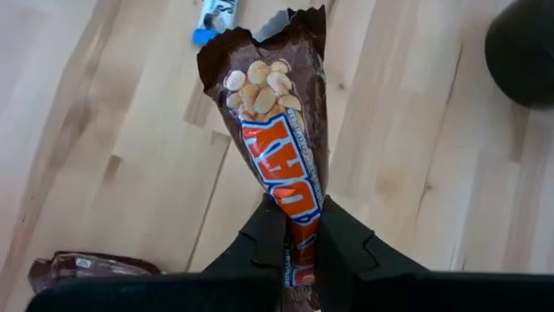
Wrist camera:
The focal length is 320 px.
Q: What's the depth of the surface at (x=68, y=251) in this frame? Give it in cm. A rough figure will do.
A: Depth: 23cm.
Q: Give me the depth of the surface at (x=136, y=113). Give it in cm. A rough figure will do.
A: Close to 26cm.
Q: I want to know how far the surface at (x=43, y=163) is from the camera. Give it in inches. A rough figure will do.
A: It's roughly 10in from the lens.
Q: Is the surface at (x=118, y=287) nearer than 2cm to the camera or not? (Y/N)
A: N
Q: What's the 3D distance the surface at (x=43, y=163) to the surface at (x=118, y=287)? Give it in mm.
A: approx 265mm
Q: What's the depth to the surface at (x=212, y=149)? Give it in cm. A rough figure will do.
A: The surface at (x=212, y=149) sits about 26cm away.
